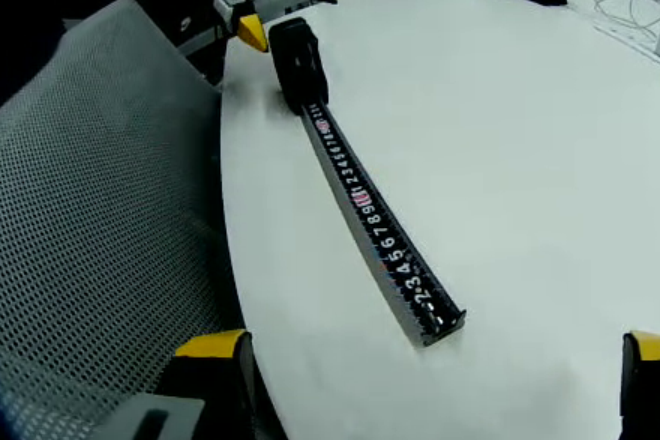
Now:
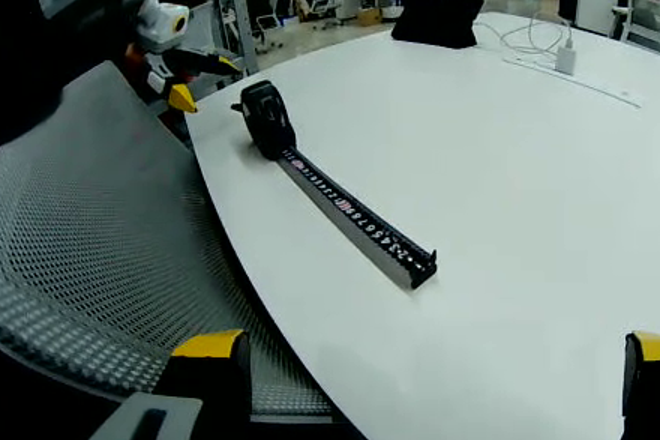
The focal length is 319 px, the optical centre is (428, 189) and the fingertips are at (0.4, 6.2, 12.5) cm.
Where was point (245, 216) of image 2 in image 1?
[249, 183]
